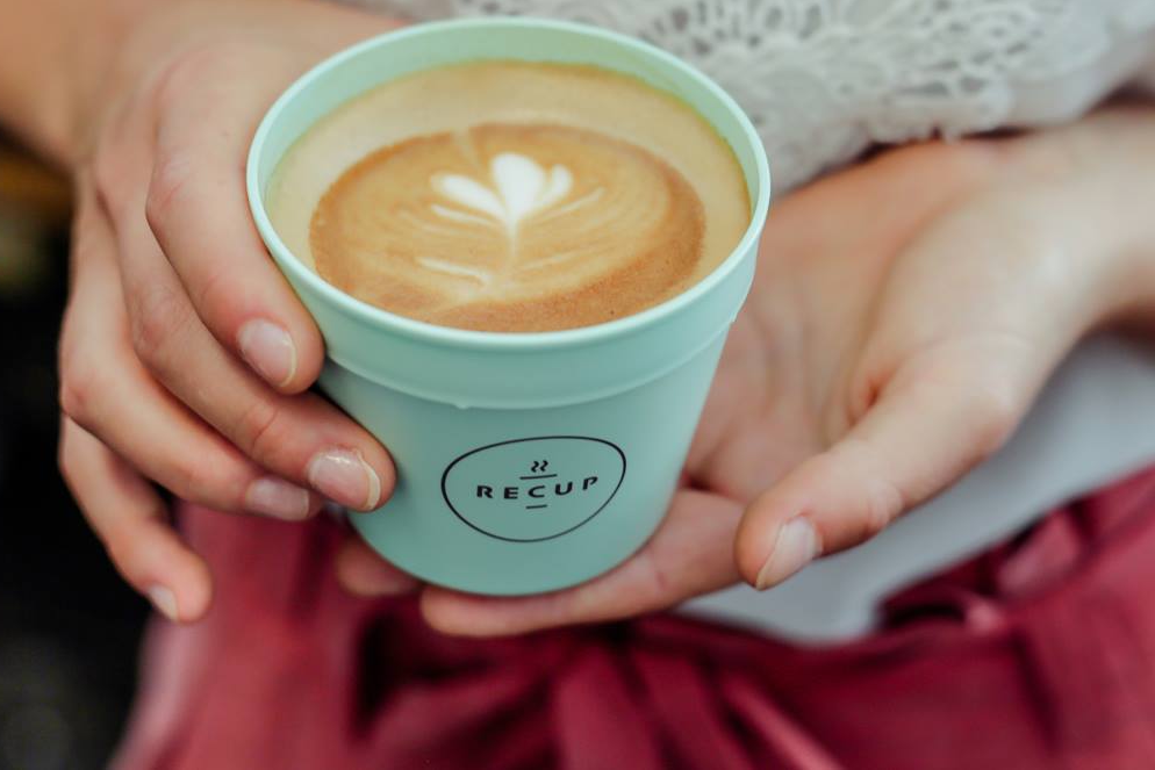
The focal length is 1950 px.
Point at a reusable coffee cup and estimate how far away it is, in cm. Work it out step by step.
Position in the image: (518, 401)
Edges: (479, 19), (544, 587)
Span in the image = sqrt((544 - 479)^2 + (587 - 19)^2) = 572 px
Real span ≈ 10.4 cm
Distance from the camera = focal length * real span / span in the image = 1950 * 10.4 / 572 = 35.5 cm
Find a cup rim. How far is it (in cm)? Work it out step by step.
Position in the image: (472, 333)
Edges: (245, 182), (768, 198)
Span in the image = sqrt((768 - 245)^2 + (198 - 182)^2) = 523 px
Real span ≈ 8.8 cm
Distance from the camera = focal length * real span / span in the image = 1950 * 8.8 / 523 = 32.8 cm
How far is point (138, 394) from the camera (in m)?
0.368
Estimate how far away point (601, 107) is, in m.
0.389
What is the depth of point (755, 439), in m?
0.419
